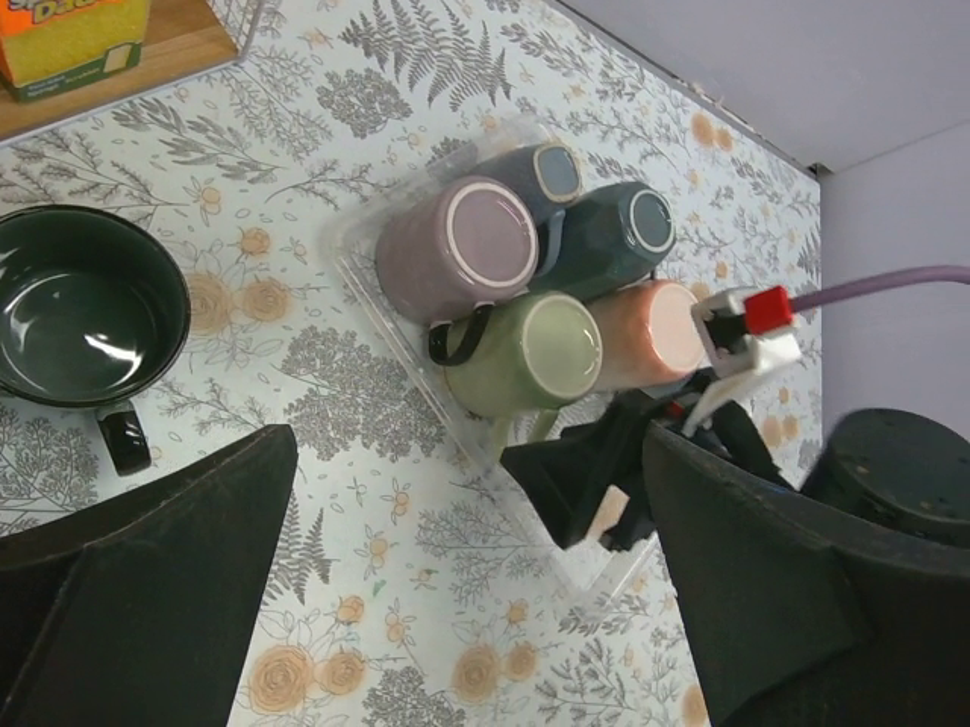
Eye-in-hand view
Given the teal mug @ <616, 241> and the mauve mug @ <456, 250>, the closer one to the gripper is the mauve mug.
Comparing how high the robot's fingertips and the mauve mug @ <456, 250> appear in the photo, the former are lower.
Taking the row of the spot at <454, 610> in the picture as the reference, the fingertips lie above it.
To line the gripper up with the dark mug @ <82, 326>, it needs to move 21.6 cm left.
